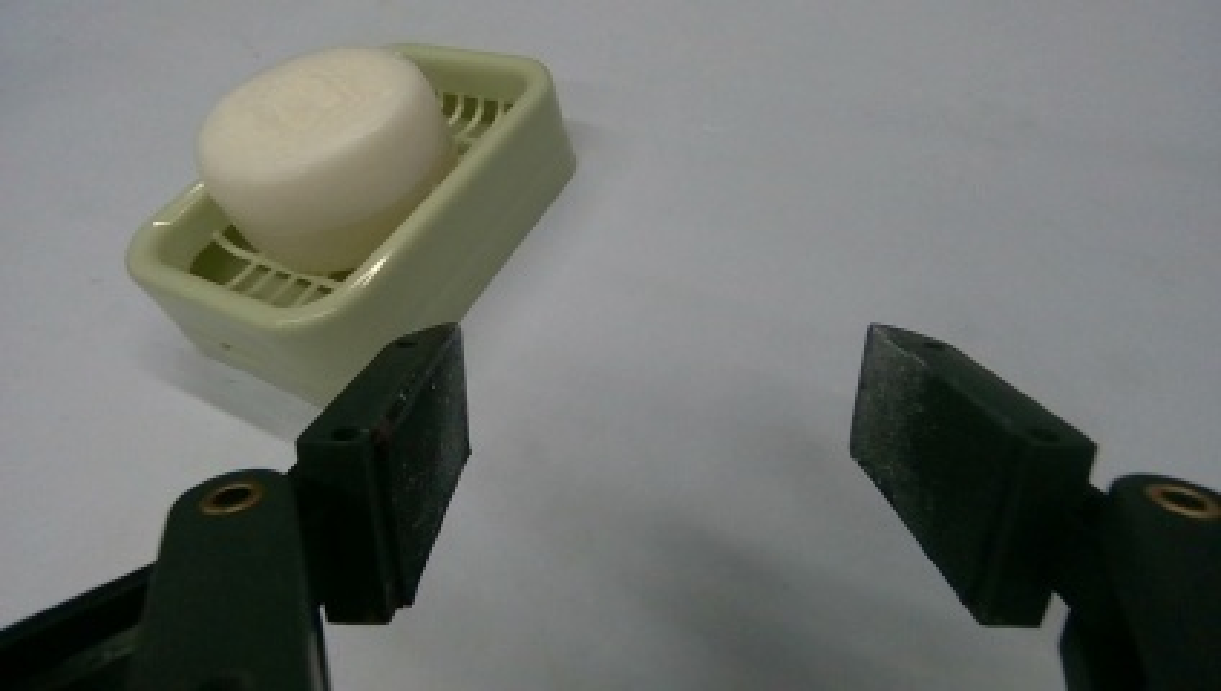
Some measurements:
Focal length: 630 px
<question>Is the width of the soap near [318, 136] smaller than 3 cm?</question>
<answer>No</answer>
<question>If the soap near [318, 136] had to go to where the dish near [433, 228] is, what would the move be in the camera's left/right, up/down and forward/back directions? Answer in centimetres.</question>
<answer>Right by 2.6 cm; down by 2.1 cm; forward by 0.8 cm</answer>
